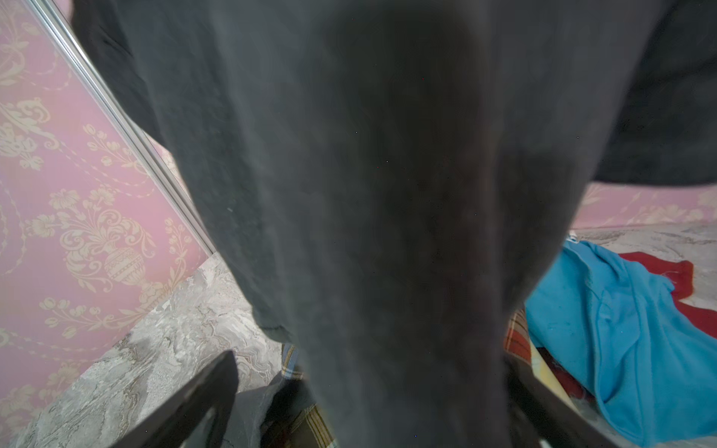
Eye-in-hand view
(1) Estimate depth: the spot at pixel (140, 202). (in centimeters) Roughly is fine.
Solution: 72
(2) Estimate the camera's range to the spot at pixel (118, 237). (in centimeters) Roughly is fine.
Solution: 68
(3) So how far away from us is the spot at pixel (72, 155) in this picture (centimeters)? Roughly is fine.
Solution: 61
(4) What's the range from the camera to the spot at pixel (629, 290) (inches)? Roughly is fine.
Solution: 11
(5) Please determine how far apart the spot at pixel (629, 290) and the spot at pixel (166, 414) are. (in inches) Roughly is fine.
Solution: 15
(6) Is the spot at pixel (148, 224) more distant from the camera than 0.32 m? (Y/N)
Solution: Y.
